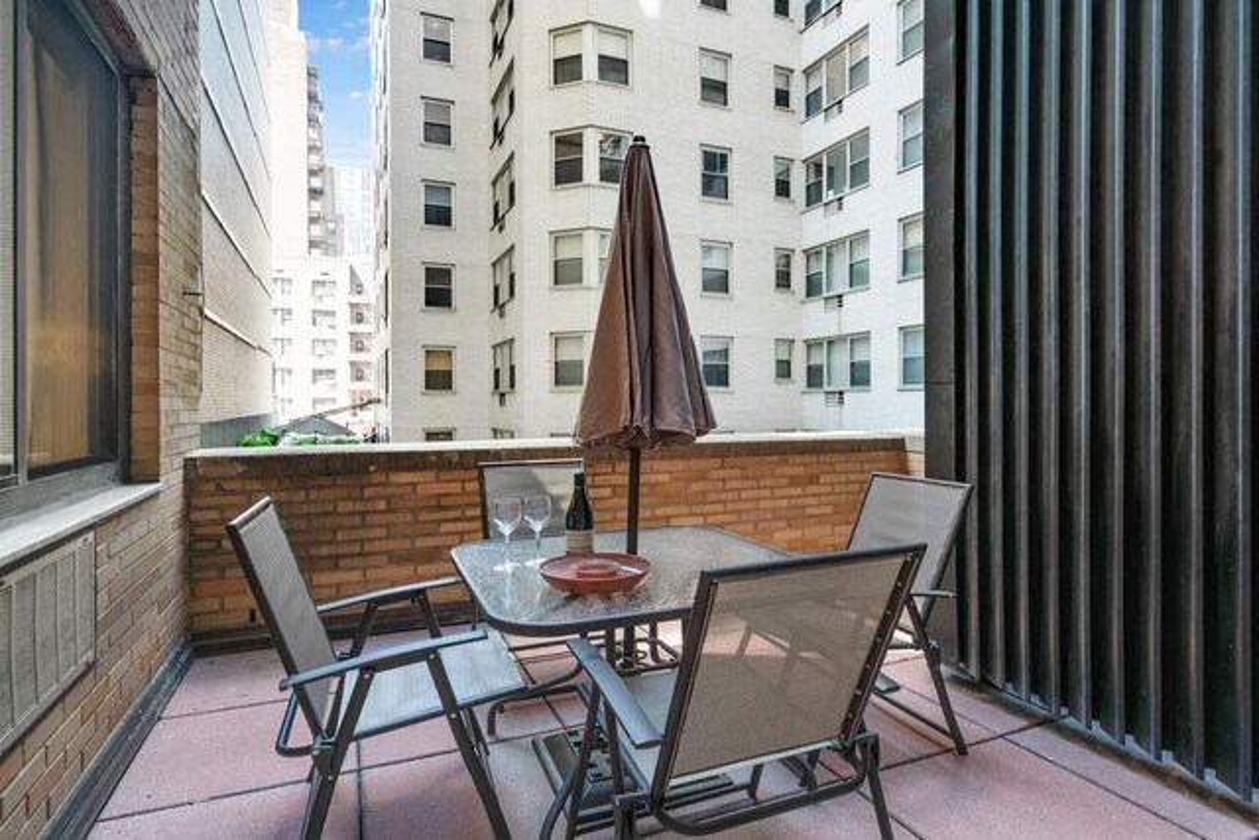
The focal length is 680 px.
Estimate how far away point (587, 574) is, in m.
2.203
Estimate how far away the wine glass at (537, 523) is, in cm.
258.4
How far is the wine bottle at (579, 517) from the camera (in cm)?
261.1
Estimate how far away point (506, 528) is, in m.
2.510
